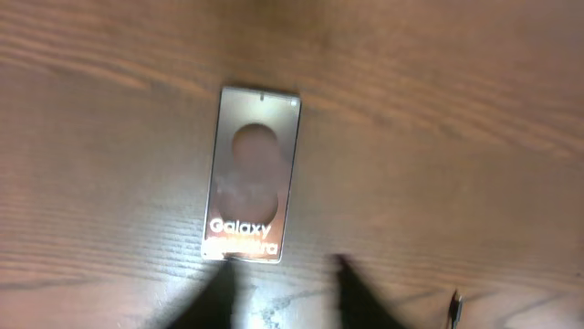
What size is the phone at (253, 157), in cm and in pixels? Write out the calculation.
True size ~ 16.0 cm
Edge pixels: (240, 257), (262, 91)
Size in the image = sqrt((262 - 240)**2 + (257 - 91)**2) = 167 px
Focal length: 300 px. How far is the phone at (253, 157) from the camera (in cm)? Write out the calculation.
Depth = focal length * true size / size in the image = 300 * 16.0 / 167 = 28.7 cm
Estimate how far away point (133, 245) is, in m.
0.274
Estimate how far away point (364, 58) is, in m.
0.301
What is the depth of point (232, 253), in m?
0.286
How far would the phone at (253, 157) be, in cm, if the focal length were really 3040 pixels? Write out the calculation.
Depth = focal length * true size / size in the image = 3040 * 16.0 / 167 = 291.3 cm
